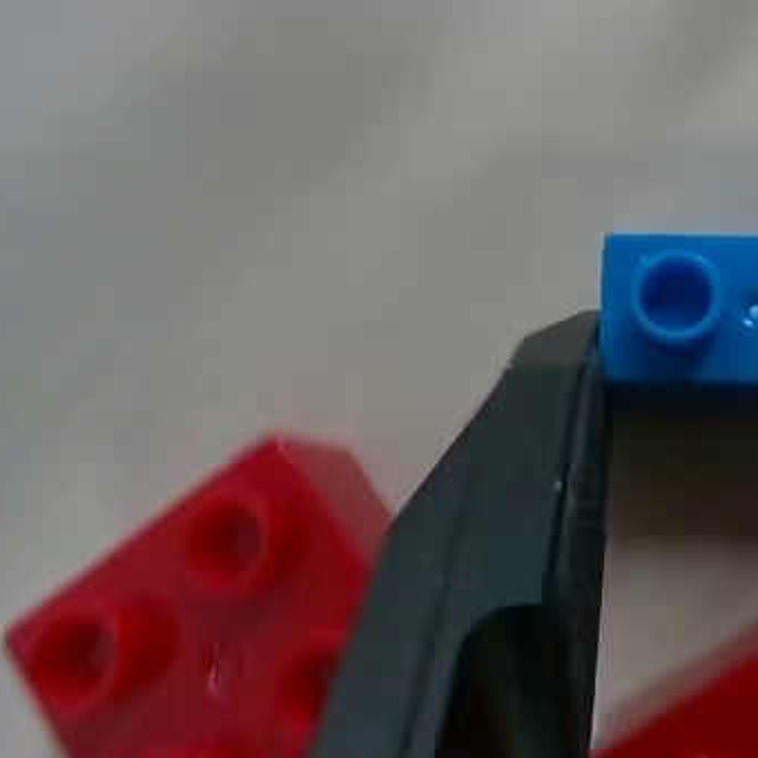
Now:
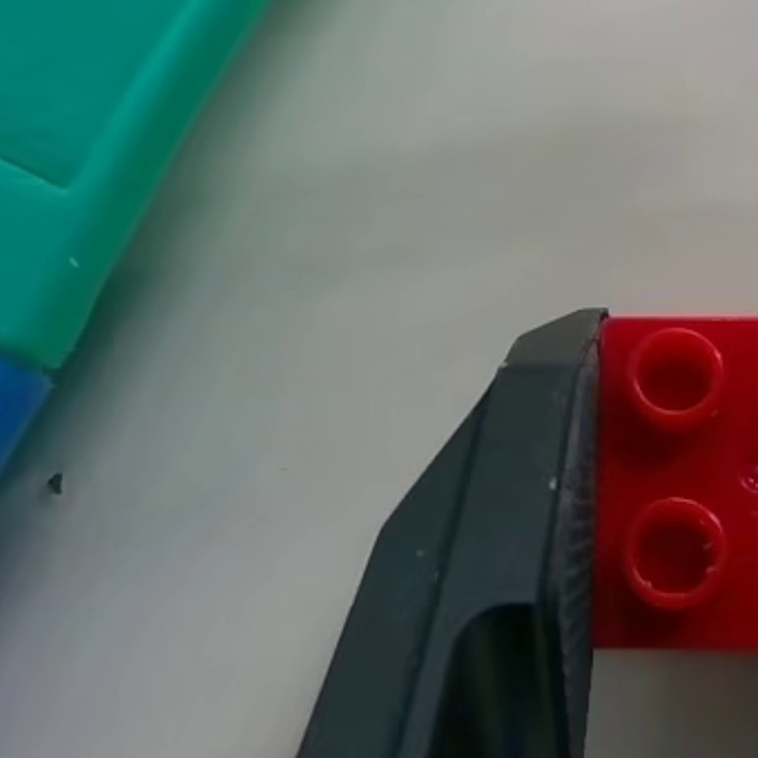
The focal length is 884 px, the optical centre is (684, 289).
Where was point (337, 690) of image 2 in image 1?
on the gripper
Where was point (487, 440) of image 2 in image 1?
on the gripper
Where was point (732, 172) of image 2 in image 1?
[290, 321]
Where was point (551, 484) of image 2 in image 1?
on the gripper
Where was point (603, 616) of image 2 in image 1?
on the gripper
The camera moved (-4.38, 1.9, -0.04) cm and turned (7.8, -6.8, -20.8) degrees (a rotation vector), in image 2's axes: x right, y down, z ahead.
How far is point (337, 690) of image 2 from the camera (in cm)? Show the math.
Match in image 1: it moves with the camera, so can't triangulate
Depth by eye ≈ 5.5 cm
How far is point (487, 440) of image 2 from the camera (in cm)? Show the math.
Match in image 1: it moves with the camera, so can't triangulate
Depth by eye ≈ 6.8 cm
